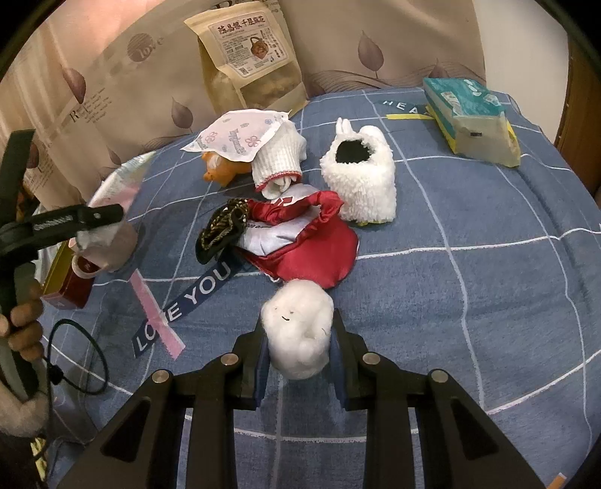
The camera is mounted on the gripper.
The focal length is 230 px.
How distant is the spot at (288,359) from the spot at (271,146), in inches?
7.1 in.

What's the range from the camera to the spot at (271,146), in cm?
19.7 cm.

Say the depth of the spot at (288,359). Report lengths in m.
0.092 m.

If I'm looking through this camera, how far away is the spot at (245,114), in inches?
8.0 in.

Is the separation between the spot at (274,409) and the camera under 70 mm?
No.

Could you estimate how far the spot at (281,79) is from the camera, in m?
0.308 m.

